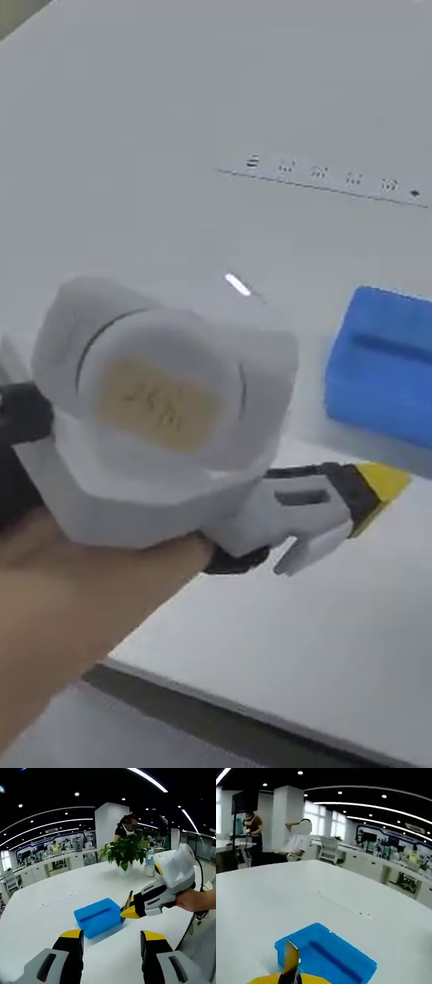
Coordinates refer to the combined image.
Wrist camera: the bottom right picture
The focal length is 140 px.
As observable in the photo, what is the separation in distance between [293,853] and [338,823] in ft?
14.261

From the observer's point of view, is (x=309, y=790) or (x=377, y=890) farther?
(x=309, y=790)

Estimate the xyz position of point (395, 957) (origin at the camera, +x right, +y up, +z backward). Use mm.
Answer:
(211, -204, -315)

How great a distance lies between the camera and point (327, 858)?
9.379 feet

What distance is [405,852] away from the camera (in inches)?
164.91

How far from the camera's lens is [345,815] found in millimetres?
5802

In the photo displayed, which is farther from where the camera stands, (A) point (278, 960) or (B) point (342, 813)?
(B) point (342, 813)

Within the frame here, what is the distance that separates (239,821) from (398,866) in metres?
2.603

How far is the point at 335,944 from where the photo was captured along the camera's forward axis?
0.279 m

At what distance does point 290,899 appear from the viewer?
50.0 cm

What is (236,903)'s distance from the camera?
1.319ft

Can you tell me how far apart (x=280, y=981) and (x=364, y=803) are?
4.767m

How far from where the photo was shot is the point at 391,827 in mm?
5247

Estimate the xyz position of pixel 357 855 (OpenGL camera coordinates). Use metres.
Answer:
(0.616, 0.374, -2.524)

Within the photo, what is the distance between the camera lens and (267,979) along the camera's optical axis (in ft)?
0.229

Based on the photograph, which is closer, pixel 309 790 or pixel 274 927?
pixel 274 927

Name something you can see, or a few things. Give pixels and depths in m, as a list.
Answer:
- tweezers (290,963): 0.075 m
- container (331,962): 0.265 m

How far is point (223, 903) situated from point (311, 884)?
0.403 m
